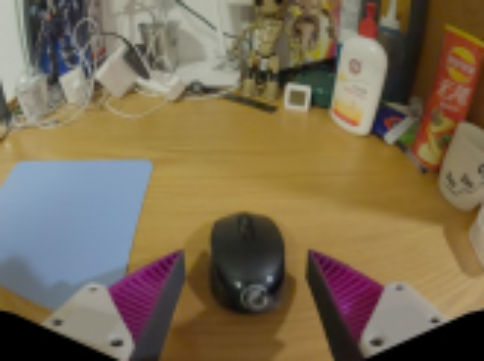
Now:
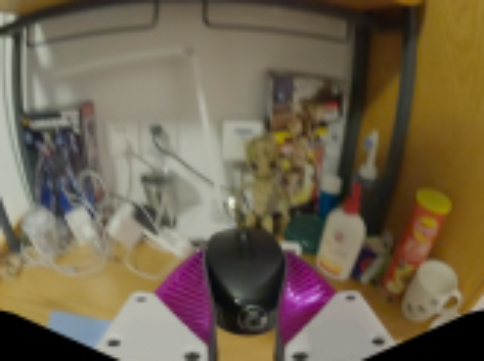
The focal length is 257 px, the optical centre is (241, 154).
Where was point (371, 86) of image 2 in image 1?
out of view
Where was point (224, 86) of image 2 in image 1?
out of view
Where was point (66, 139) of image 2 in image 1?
[67, 0]
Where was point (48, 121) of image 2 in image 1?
out of view
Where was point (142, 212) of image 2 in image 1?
[133, 51]
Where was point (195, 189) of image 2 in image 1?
[198, 43]
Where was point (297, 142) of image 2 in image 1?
out of view
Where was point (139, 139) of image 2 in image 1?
out of view
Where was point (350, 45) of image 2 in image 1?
out of view
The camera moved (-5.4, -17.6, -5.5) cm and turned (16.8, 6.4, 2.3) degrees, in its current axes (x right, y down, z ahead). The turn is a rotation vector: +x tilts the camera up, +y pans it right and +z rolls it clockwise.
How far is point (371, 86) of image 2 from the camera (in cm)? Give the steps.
In image 1: out of view, so can't triangulate
Depth by eye ≈ 57.9 cm
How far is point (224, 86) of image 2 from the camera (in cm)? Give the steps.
In image 1: out of view, so can't triangulate
Depth by eye ≈ 58.4 cm
